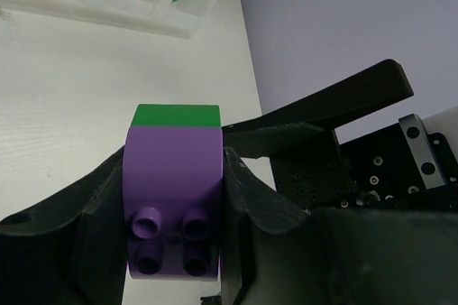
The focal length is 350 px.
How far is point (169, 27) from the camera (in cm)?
57.4
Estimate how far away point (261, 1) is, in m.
0.894
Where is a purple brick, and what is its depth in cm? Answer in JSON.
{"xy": [173, 190], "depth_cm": 10.6}
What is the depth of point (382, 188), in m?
0.195
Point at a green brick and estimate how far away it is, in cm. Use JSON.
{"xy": [177, 116], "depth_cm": 12.2}
